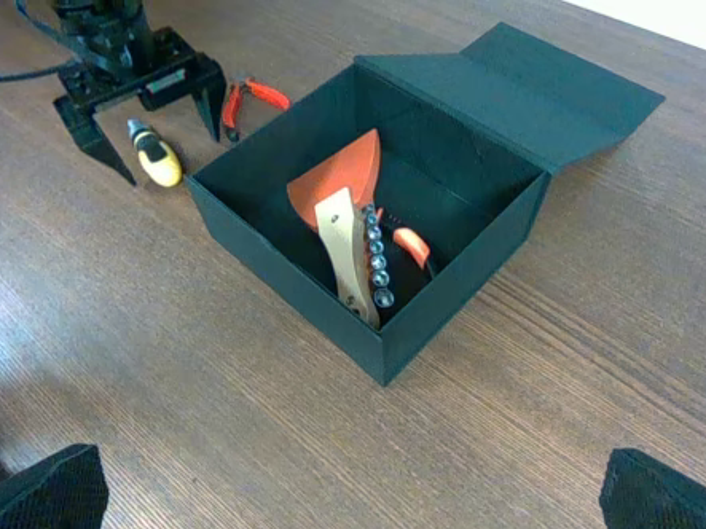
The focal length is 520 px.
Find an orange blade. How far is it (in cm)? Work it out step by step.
Position in the image: (348, 169)
Opposite edges: (298, 212), (380, 160)
Span in pixels = √((380 - 298)² + (212 - 160)²) = 97 px
Actual span ≈ 8.3 cm
Distance from the camera = focal length × actual span / span in pixels = 520 × 8.3 / 97 = 44.5 cm
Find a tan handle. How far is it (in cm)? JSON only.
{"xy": [341, 225], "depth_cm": 40.7}
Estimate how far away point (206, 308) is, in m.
0.419
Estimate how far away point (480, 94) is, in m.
0.465
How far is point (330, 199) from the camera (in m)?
0.423
